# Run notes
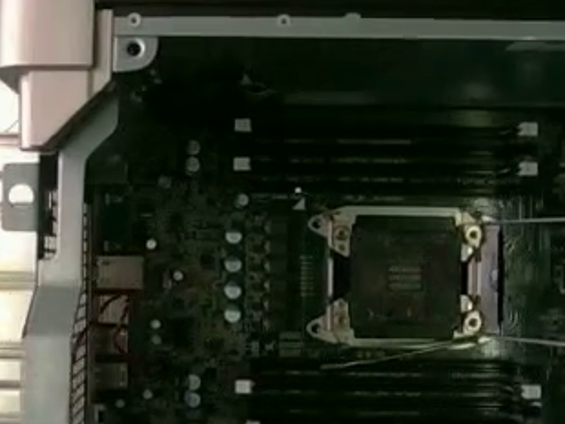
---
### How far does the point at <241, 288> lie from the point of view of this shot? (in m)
0.384

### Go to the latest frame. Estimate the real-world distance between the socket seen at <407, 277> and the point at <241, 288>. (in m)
0.088

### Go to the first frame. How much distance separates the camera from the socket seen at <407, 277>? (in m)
0.393

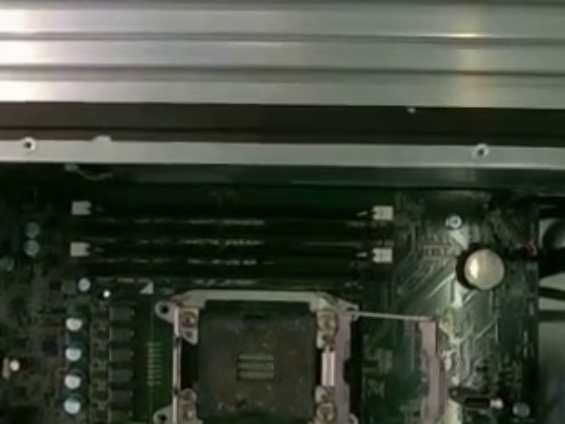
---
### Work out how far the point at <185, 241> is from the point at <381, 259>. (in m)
0.098

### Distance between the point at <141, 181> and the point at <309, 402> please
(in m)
0.140

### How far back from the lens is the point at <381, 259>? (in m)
0.357

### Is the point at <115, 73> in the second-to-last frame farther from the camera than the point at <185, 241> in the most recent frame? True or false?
false

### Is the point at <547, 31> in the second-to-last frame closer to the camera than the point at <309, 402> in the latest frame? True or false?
true

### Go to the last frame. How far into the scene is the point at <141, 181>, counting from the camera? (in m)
0.363

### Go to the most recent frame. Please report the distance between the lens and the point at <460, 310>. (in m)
0.378

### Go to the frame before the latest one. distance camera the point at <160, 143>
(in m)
0.387

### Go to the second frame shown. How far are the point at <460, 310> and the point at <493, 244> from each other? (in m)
0.037

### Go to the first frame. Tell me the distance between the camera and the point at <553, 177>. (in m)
0.408

